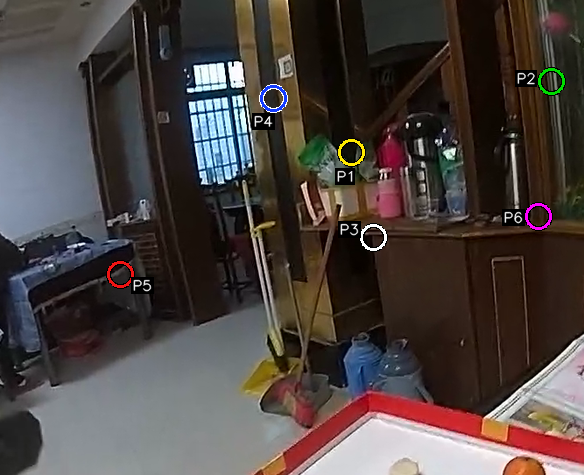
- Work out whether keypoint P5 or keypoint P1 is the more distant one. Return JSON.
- {"result": "keypoint P5"}
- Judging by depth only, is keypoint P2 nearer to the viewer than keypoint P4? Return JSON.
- {"result": true}
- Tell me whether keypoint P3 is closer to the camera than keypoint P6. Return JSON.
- {"result": false}
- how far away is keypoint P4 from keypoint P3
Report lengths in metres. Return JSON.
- {"result_m": 0.87}
